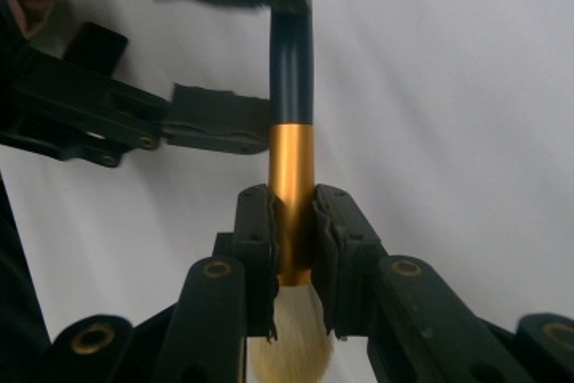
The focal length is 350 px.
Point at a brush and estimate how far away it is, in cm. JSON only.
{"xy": [289, 359], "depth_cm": 8.6}
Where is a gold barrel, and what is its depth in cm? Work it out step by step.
Position in the image: (292, 139)
Edges: (291, 123), (291, 284)
Apparent span = 284 - 123 = 161 px
Actual span ~ 4.2 cm
Distance = focal length * actual span / apparent span = 350 * 4.2 / 161 = 9.1 cm
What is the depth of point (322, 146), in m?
0.16
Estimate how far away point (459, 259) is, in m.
0.14
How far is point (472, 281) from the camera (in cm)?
13.7
